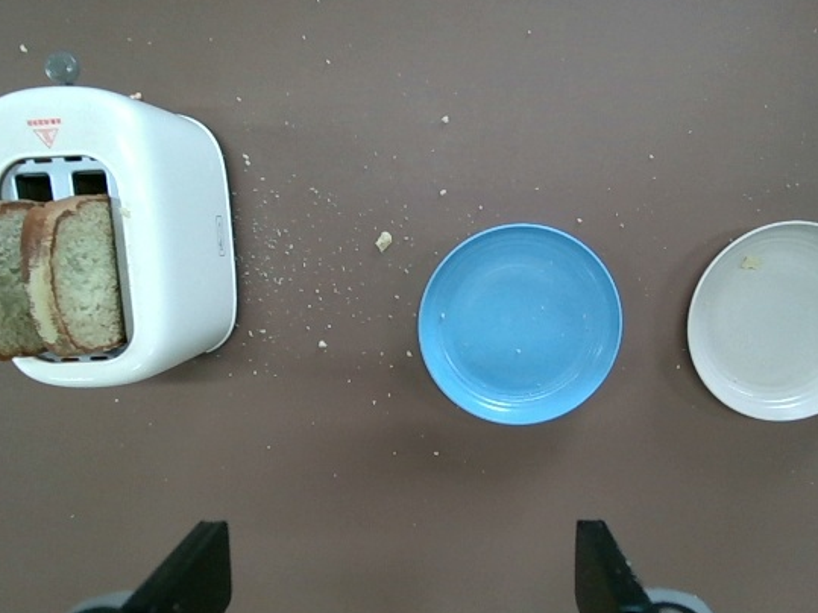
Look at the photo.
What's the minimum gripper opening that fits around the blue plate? approximately 19.4cm
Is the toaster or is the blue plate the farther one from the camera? the blue plate
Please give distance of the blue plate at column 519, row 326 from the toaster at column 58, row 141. approximately 41.2cm
